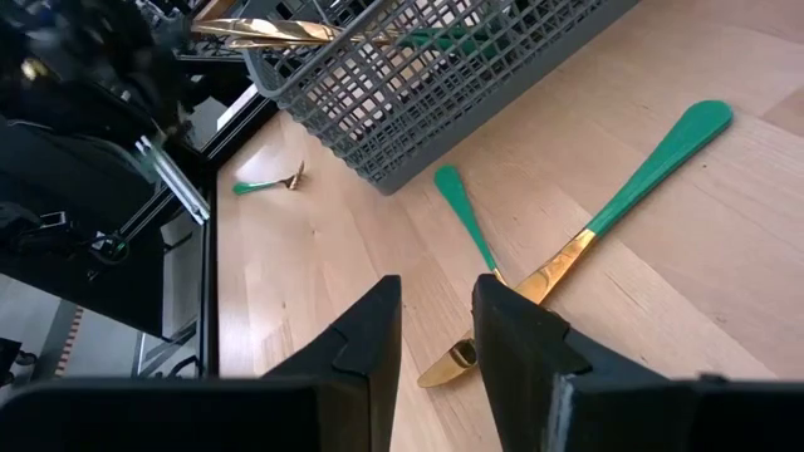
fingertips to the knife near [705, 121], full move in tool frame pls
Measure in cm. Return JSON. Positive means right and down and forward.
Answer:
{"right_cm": 16.0, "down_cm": -3.1, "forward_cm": 13.6}
